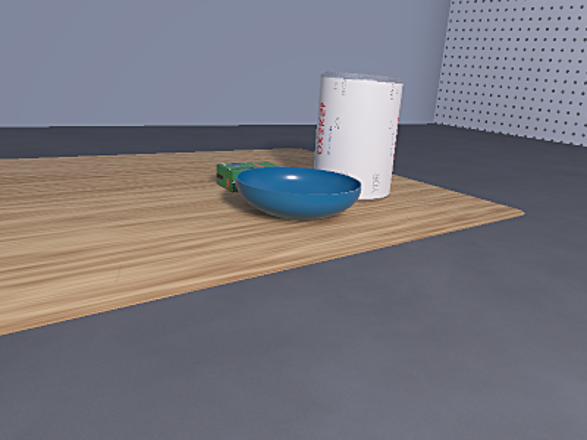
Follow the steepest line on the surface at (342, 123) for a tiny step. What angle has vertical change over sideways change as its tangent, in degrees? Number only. 90
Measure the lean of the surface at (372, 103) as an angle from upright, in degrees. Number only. 0
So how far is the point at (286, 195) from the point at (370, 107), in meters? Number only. 0.12
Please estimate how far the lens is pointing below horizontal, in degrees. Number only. 17
